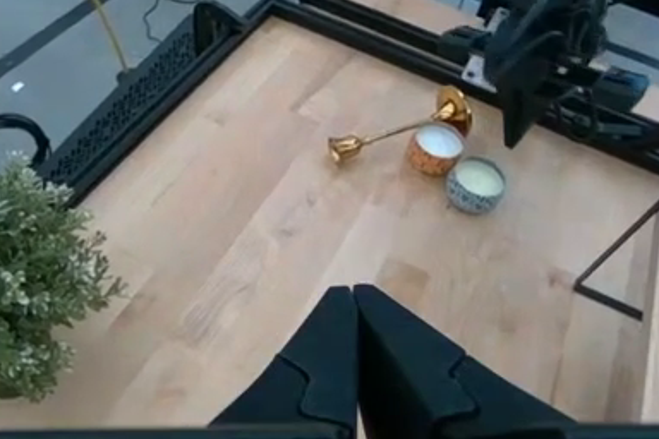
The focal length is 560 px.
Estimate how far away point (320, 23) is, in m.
0.78
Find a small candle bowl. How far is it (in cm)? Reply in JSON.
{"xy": [474, 179], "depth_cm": 60.8}
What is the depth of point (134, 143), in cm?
62.0
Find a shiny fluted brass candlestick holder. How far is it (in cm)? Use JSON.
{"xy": [452, 114], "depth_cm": 64.7}
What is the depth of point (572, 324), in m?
0.54
